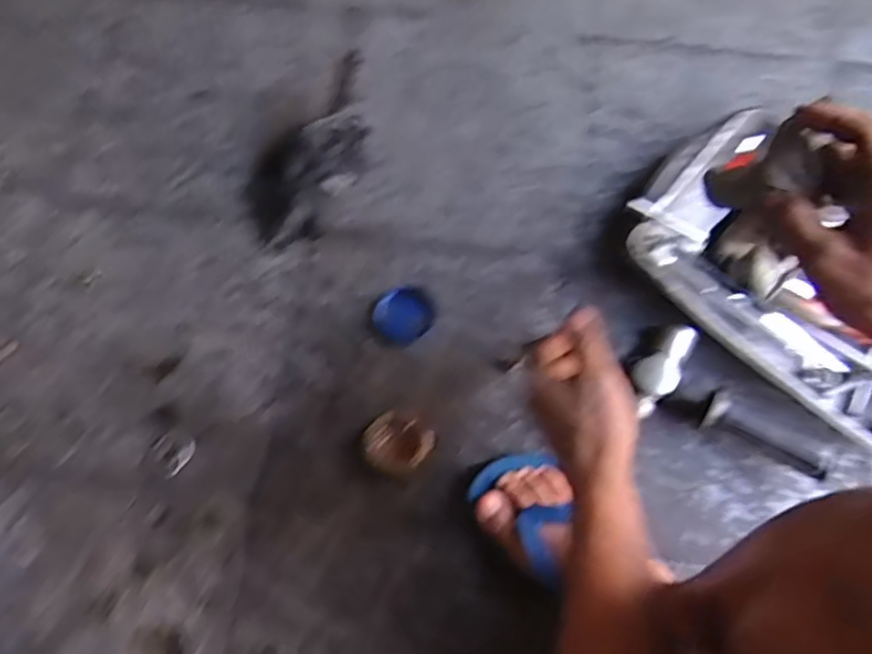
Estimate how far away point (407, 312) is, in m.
0.67
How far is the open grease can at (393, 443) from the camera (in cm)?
62.9
